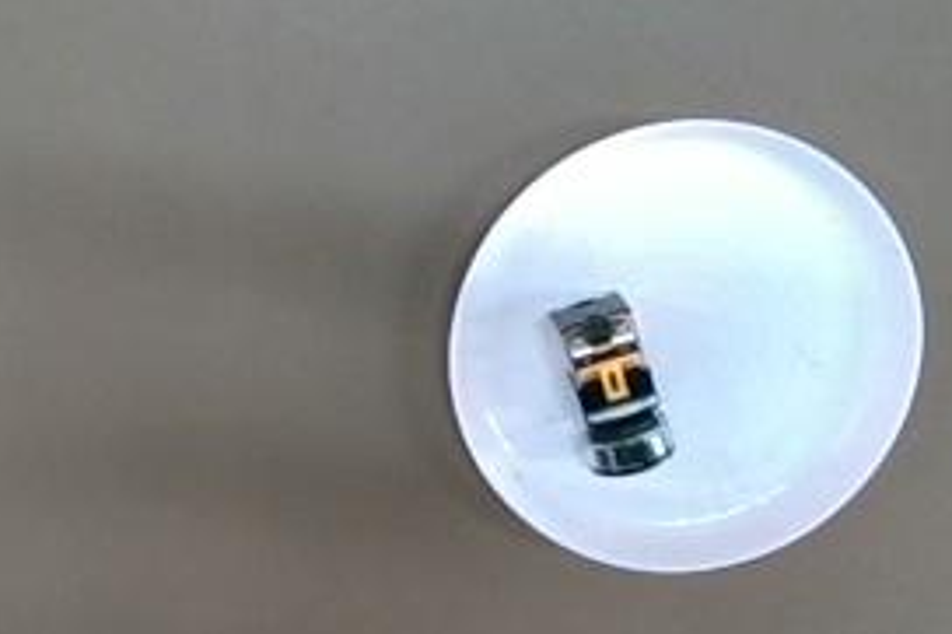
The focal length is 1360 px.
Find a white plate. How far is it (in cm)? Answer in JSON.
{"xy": [757, 264], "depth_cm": 53.8}
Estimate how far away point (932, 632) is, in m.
0.584
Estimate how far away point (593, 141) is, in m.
0.536
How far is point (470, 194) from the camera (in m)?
0.545
